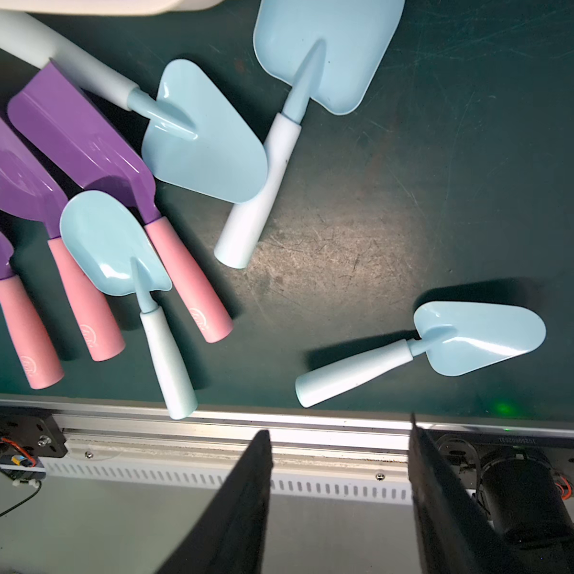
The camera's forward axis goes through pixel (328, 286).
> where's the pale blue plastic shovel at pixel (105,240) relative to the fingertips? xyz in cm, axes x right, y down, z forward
(-17.7, -7.3, 15.4)
